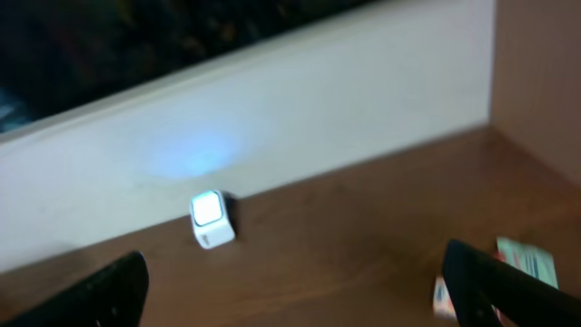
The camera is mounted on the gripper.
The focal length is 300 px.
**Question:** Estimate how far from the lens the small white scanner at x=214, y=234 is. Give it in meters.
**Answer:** The distance between the lens and the small white scanner at x=214, y=234 is 0.733 m.

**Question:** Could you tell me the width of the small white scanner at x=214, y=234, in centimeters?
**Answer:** Edge to edge, the small white scanner at x=214, y=234 spans 9.3 cm.

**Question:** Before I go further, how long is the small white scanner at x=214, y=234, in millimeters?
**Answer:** The true length of the small white scanner at x=214, y=234, not its pixel size, is 142 mm.

